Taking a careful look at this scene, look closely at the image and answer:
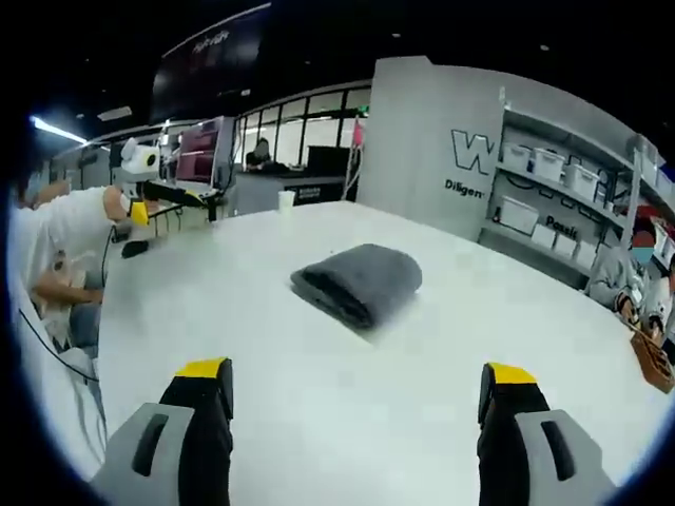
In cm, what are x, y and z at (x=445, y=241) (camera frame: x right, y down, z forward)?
(37.4, -8.3, 81.6)

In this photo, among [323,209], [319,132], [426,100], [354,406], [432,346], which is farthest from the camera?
[319,132]

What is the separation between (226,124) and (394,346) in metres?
7.494

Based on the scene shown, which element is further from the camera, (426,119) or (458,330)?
(426,119)

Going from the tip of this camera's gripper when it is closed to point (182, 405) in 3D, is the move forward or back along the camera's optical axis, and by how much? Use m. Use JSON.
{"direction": "back", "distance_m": 0.074}

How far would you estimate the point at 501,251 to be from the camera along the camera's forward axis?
2055mm

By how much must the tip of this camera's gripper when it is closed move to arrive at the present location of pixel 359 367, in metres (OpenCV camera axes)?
(0.001, 0.083, 0.147)

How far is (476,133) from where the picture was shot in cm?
191.7

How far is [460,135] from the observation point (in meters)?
2.042

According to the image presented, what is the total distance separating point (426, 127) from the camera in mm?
2216

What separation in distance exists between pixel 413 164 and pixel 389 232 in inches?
82.83

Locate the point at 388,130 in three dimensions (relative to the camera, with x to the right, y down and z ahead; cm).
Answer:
(49.6, -170.3, 246.6)

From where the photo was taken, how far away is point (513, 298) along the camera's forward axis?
1.567 ft

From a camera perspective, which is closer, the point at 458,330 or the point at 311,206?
the point at 458,330

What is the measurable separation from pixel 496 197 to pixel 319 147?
10.364 ft

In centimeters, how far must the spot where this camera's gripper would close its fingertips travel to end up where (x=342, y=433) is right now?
13.9

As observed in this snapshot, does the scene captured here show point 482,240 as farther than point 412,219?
No

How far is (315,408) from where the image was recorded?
0.210 meters

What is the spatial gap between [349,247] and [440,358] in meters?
0.414

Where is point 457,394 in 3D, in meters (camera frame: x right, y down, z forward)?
(0.144, 0.177, 0.236)

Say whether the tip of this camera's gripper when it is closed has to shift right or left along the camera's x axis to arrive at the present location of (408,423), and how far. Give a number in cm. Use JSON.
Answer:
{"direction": "right", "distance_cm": 5.6}

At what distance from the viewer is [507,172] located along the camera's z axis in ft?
6.002

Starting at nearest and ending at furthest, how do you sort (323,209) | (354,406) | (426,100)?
(354,406) → (323,209) → (426,100)

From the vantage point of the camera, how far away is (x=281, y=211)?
2.928 feet

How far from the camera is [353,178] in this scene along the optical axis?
2.860 meters

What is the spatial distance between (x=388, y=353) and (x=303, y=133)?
492.0cm

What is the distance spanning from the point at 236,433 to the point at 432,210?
9.113 ft
